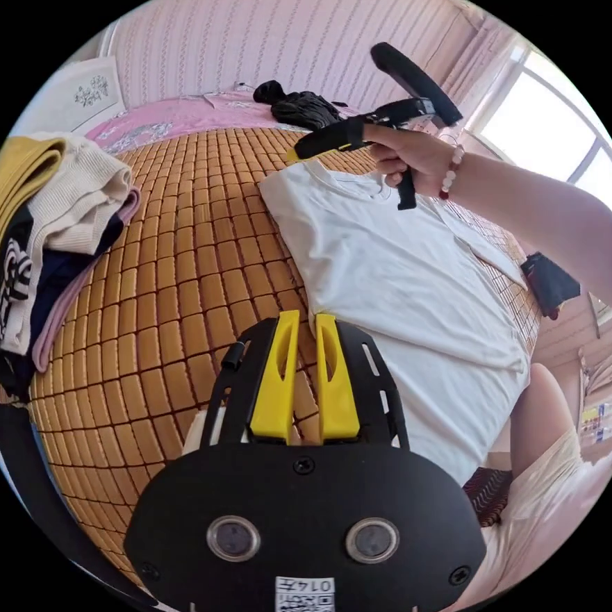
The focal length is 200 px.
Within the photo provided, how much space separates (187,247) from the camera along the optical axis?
0.579ft

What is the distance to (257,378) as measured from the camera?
3.02 inches

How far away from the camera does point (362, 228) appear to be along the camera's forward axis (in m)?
0.24

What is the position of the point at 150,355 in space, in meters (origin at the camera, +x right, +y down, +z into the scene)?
(-0.128, 0.039, 0.128)

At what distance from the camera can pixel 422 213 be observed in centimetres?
34.0

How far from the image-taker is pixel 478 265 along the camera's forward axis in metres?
0.32

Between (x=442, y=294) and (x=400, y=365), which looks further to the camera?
(x=442, y=294)

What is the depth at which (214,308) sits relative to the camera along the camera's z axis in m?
0.16

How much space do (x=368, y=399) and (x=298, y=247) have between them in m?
0.16

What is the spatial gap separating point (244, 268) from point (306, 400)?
0.13 metres

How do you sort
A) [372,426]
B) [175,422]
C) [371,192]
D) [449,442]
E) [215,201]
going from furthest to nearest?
[371,192] > [215,201] > [449,442] > [175,422] > [372,426]

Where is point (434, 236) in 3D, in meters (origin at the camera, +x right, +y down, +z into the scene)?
(0.241, -0.133, 0.310)

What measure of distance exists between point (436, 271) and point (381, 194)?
0.17 m

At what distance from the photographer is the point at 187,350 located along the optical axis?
0.452 ft

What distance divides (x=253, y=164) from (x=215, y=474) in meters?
0.37

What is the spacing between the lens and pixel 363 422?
0.198 ft

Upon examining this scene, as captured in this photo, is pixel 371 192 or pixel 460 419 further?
pixel 371 192

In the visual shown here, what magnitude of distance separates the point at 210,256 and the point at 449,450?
32.5 cm

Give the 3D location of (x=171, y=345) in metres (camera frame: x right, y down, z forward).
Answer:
(-0.109, 0.031, 0.136)

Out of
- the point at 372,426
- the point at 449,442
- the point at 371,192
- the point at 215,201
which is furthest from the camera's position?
the point at 371,192

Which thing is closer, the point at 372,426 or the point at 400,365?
the point at 372,426

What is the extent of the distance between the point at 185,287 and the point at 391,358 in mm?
203

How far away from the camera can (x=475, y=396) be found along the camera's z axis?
0.590ft
